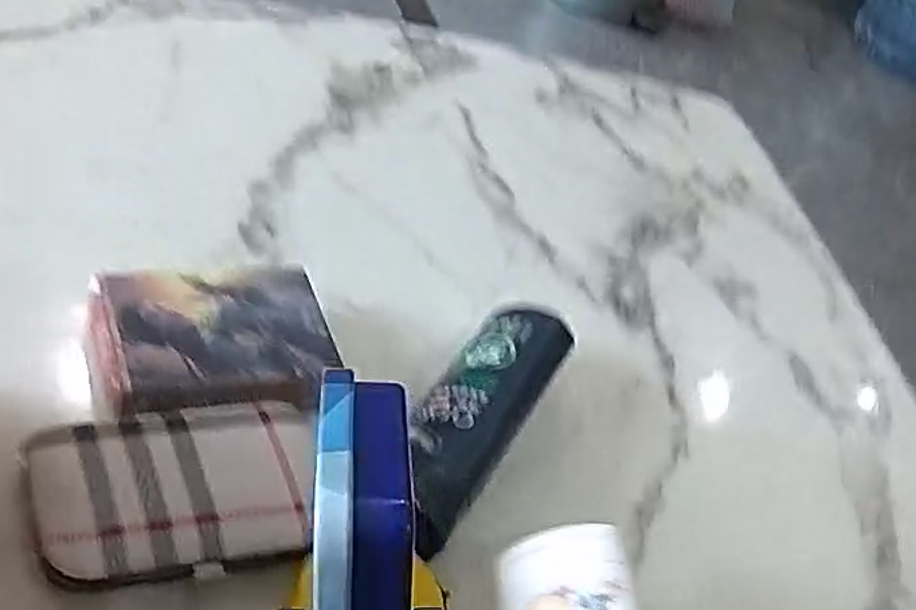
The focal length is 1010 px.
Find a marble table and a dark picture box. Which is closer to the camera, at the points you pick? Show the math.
Marble table: pixel (502, 199), depth ≈ 52.7 cm
Dark picture box: pixel (214, 340), depth ≈ 36.7 cm
Depths: 36.7 < 52.7
Answer: dark picture box
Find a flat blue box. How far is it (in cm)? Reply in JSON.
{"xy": [364, 575], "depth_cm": 12.6}
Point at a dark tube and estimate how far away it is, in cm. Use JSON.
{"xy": [482, 394], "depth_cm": 38.5}
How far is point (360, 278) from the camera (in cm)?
45.1
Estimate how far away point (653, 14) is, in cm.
177.9
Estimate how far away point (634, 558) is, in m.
0.40
